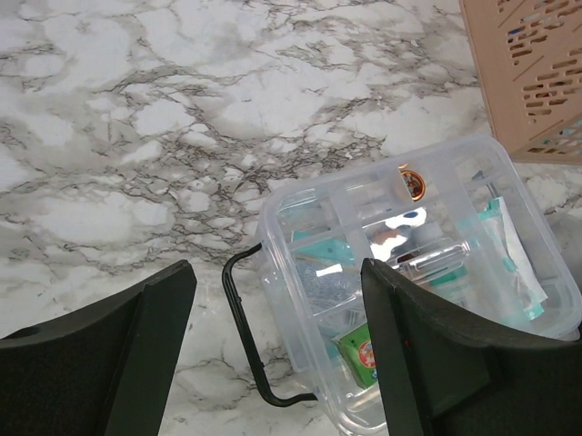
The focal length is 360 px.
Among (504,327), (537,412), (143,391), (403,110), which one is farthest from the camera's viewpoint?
(403,110)

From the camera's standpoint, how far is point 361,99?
425 millimetres

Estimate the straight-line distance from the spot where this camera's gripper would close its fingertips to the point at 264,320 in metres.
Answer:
0.19

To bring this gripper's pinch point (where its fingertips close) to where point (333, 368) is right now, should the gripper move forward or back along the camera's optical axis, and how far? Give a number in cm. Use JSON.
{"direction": "forward", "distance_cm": 5.9}

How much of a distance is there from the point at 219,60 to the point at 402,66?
0.23 metres

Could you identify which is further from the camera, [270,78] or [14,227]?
[270,78]

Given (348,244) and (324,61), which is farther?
(324,61)

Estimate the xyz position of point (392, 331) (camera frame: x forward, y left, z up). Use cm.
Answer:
(10.6, -2.9, -3.2)

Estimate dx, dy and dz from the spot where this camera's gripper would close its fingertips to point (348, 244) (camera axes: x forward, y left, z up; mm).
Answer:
(79, -42, 4)

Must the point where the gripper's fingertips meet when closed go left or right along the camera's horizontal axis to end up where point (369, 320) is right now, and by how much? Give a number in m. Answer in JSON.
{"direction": "right", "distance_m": 0.036}

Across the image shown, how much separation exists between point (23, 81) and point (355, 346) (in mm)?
390

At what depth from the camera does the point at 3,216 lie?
30.6cm

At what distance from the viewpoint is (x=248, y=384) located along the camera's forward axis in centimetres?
31.1

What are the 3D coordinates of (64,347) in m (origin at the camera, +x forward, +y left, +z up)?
(0.065, 0.043, -0.023)

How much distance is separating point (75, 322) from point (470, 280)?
0.831 feet

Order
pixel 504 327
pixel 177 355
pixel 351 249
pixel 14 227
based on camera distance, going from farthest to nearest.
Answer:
1. pixel 14 227
2. pixel 351 249
3. pixel 177 355
4. pixel 504 327

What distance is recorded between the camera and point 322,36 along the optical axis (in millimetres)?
439

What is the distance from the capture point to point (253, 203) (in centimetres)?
35.8

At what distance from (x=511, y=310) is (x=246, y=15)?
0.41m

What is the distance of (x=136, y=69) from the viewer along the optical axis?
373 millimetres

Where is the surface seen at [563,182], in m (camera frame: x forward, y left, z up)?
(0.458, -0.349, 0.053)

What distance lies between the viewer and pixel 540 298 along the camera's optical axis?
10.38 inches

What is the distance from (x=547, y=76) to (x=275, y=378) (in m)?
0.42

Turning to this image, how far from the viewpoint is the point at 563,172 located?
0.46 meters

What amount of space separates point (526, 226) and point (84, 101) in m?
0.42

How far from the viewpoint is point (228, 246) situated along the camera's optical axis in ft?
1.12

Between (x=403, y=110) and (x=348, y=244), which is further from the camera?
(x=403, y=110)
